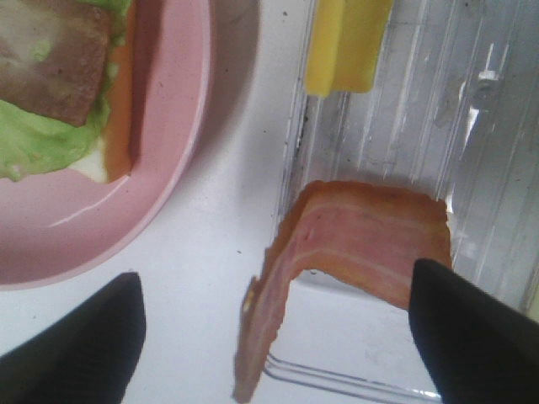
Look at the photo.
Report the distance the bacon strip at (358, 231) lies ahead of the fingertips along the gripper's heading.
Around 40 millimeters forward.
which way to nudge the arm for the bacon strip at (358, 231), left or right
Right.
